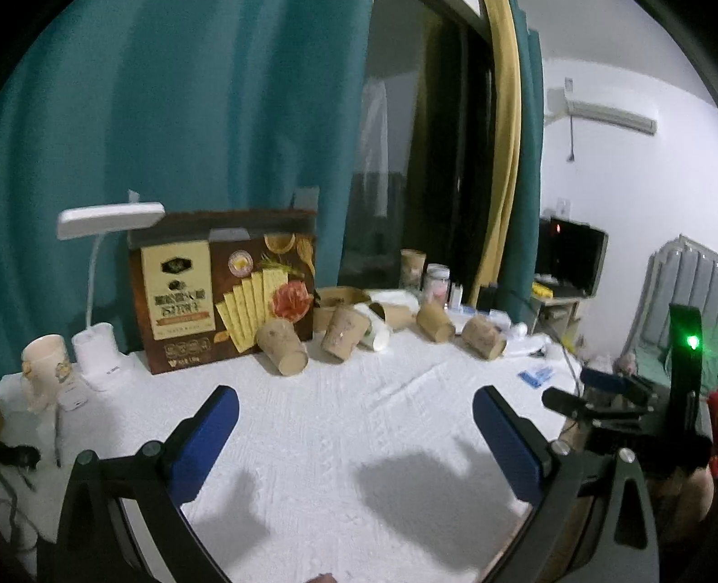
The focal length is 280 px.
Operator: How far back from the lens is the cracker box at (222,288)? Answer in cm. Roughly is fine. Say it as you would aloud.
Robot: forty-two centimetres
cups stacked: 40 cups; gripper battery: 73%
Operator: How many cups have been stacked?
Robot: 40 cups have been stacked.
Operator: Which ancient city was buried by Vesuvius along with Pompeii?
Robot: Herculaneum.
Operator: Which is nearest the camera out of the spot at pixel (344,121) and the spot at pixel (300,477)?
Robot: the spot at pixel (300,477)
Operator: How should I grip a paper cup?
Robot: Gently, so it isn't crushed.
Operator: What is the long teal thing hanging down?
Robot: It is a curtain.
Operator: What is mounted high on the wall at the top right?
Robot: An air conditioner.
